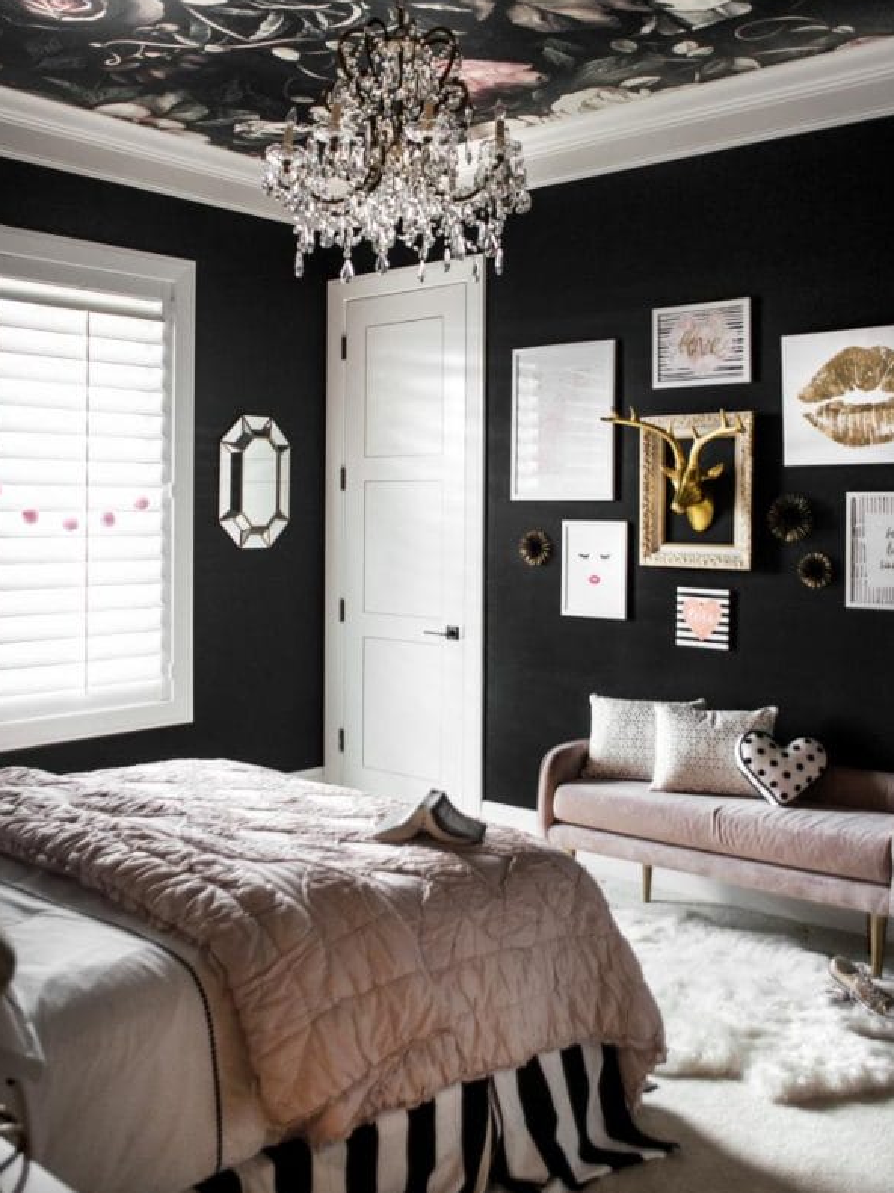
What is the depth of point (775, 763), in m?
4.13
